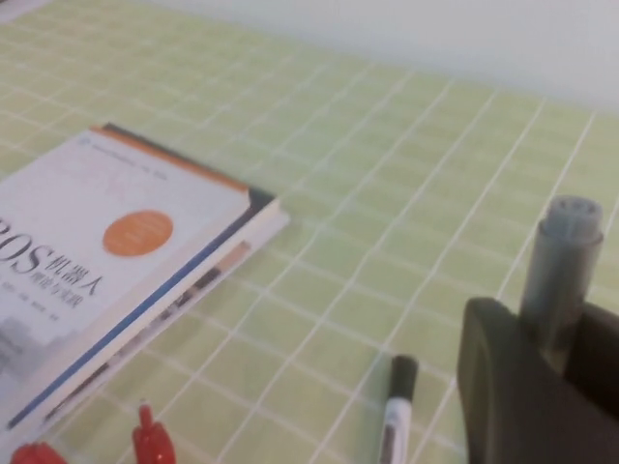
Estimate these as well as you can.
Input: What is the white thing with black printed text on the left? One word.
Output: Book
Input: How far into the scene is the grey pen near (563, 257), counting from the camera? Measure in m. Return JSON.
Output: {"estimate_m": 0.099}
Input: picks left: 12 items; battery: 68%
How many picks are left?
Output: There are 12 items left to pick.
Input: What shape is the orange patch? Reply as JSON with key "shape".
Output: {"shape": "oval"}
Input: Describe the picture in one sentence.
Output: A dark gripper holds a grey cylindrical object above a pale green tiled surface, with a stack of books, red items and a black-and-white pen-like object lying on it.
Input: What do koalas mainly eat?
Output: Eucalyptus leaves
